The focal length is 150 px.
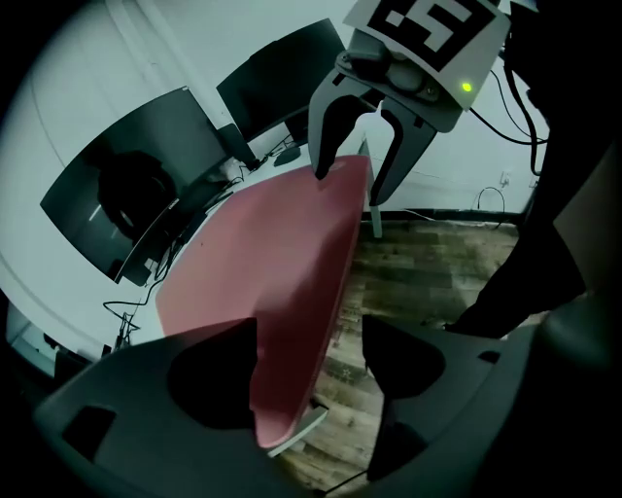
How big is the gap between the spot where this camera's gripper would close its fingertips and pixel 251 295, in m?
0.064

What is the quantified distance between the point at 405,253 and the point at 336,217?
3.040ft

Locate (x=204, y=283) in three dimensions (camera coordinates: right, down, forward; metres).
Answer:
(-0.159, 0.050, 0.186)

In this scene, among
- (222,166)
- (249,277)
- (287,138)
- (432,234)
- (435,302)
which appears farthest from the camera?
(432,234)

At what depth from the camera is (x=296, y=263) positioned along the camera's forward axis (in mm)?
123

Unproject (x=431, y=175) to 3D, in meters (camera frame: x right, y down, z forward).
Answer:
(0.723, -0.448, 0.681)

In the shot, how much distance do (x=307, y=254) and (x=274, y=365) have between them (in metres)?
0.089

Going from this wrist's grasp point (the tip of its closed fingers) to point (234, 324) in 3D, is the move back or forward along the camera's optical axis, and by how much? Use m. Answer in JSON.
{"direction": "back", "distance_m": 0.048}

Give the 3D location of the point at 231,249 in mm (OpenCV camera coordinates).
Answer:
(-124, 0, 210)

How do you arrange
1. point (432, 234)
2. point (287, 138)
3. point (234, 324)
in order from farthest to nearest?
point (432, 234)
point (287, 138)
point (234, 324)

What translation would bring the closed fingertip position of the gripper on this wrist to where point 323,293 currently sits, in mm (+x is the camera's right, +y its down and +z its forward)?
(0, -21, -5)

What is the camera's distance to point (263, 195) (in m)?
0.296

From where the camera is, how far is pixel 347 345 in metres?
0.756

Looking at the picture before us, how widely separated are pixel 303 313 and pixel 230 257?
15.2 centimetres

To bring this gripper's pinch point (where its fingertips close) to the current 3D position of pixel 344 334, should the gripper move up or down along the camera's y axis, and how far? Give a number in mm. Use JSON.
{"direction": "down", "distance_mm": 457}

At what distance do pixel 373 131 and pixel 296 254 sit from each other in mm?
899

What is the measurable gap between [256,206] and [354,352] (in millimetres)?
878

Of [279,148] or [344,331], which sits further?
[344,331]

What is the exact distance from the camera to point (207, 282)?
185 millimetres

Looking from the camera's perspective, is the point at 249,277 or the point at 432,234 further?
the point at 432,234

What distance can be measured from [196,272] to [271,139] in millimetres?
972

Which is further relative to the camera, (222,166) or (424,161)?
(424,161)

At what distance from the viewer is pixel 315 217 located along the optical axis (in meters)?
0.143

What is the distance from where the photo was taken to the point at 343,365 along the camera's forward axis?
0.696 meters

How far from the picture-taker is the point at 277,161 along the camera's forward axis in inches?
16.92

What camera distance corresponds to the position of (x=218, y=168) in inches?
20.01

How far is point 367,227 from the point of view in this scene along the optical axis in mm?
1122
